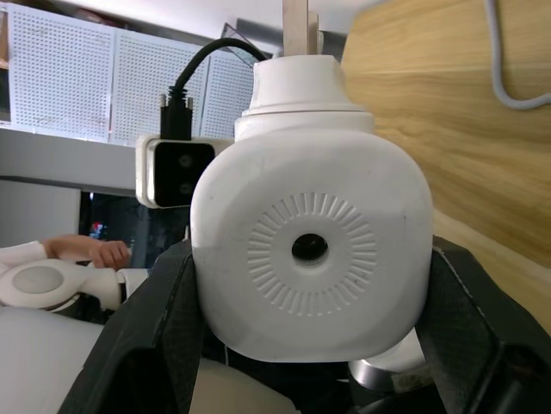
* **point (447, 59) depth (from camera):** 14.0 in.
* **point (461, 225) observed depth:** 12.6 in.
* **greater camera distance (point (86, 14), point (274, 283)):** Point (86, 14).
